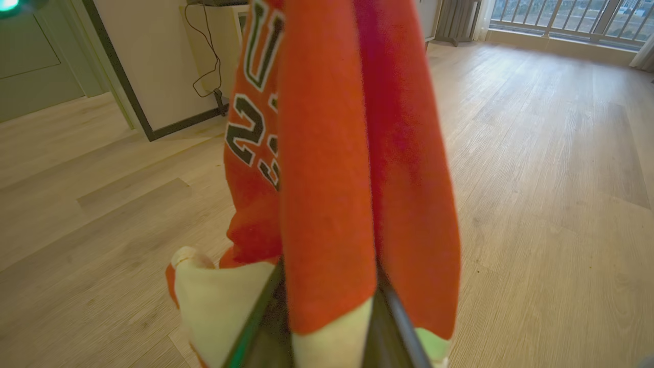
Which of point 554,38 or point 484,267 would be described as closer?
point 484,267

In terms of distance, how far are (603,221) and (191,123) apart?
1798 millimetres

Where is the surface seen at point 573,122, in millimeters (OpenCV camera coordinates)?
(1338, -326, 1320)

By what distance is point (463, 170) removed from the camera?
39.75 inches

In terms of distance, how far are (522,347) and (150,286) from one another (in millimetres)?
894

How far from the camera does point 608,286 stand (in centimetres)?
61.2

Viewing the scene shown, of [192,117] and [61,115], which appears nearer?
[192,117]

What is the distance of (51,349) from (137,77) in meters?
1.045

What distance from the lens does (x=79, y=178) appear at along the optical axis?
1.031 metres

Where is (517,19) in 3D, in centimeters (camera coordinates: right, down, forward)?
(219.9, -188.1, 280.9)

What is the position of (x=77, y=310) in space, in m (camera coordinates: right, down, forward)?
(-0.627, 0.322, 0.609)

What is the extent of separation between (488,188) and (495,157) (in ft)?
0.813

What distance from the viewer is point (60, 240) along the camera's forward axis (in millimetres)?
776

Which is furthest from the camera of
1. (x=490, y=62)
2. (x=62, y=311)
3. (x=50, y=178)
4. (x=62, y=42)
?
(x=490, y=62)

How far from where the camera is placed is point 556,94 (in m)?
1.640

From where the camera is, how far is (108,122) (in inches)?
57.13

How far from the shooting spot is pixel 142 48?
1071 millimetres

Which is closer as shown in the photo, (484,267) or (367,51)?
(367,51)

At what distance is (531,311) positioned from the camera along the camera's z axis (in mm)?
576

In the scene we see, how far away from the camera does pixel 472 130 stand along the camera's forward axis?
4.171 ft

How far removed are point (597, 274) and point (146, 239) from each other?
1291 mm

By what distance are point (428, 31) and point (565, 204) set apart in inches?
78.10

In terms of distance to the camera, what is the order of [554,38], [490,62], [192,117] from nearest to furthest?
1. [192,117]
2. [490,62]
3. [554,38]
